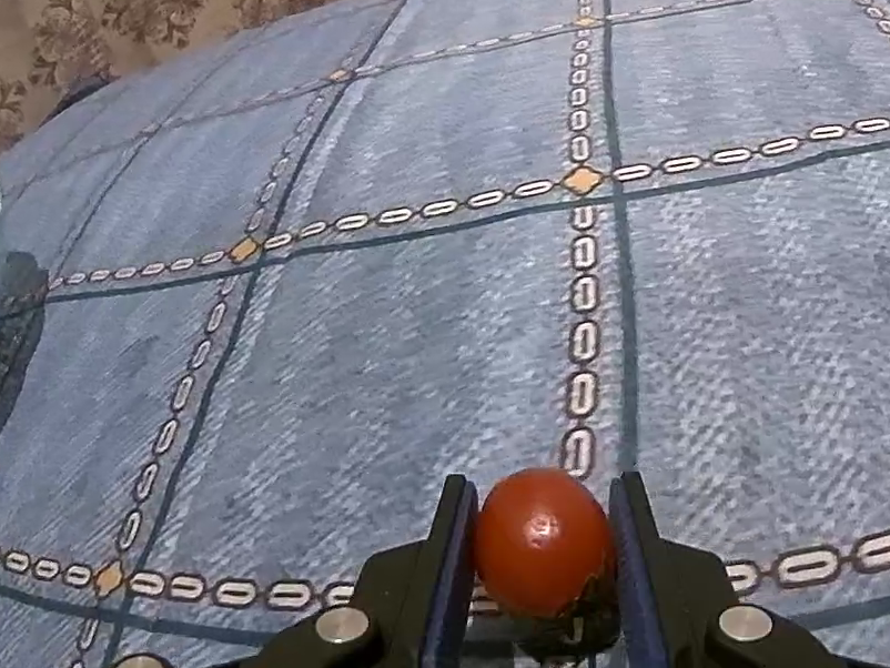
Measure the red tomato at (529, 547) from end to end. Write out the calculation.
Real span ≈ 2.3 cm
Edge pixels: (486, 588), (590, 493)
Span in the image = √((590 − 486)² + (588 − 493)²) = 141 px
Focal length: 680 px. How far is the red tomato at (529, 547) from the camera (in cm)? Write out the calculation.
Distance from the camera = focal length × real span ÷ span in the image = 680 × 2.3 ÷ 141 = 11.1 cm
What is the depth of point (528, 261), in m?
0.20
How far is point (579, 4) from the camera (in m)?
0.32
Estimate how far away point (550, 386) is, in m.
0.16
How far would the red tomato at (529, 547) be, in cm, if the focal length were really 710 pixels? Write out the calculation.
Distance from the camera = focal length × real span ÷ span in the image = 710 × 2.3 ÷ 141 = 11.6 cm
